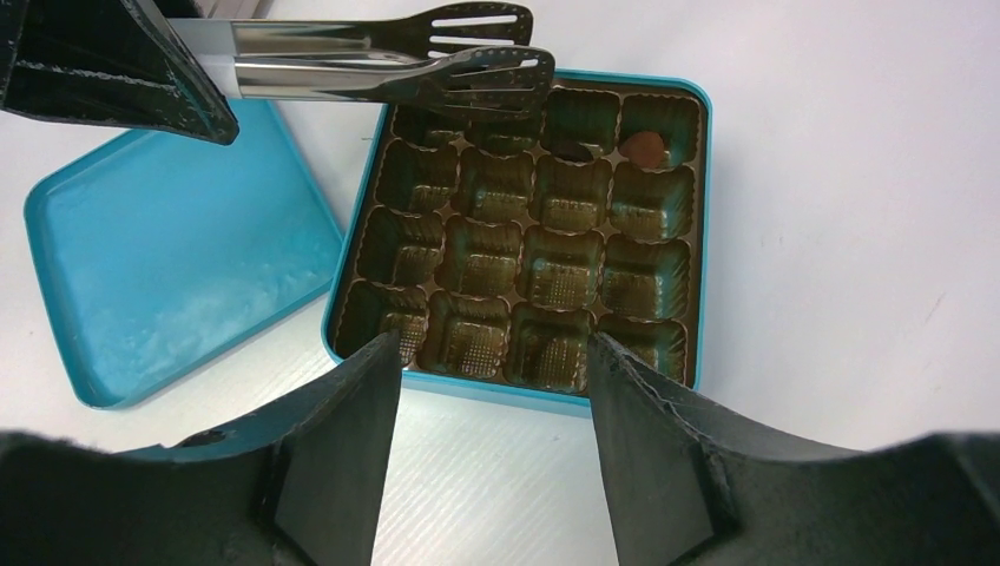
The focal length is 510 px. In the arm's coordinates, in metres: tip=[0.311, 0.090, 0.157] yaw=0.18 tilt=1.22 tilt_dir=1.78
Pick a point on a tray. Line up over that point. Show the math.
Tray: at (522, 248)
Where the gripper would land: (509, 386)
Gap right in the image ≈ 0.007 m
Gap up in the image ≈ 0.081 m
Image right, in the arm's axes = (cos(yaw), sin(yaw)) = (cos(0.18), sin(0.18)) = (0.984, 0.179)
Image up, in the arm's axes = (-sin(yaw), cos(yaw)) = (-0.179, 0.984)
Move = gap right × image right + gap up × image up = 0.007 × (0.984, 0.179) + 0.081 × (-0.179, 0.984) = (-0.008, 0.081) m
Target = tip + move = (0.311, 0.090) + (-0.008, 0.081) = (0.303, 0.171) m
Length of the move = √((-0.008)² + 0.081²) = 0.081 m
Already lined up (within 0.02 m)? 0.081 ≥ 0.02, so no
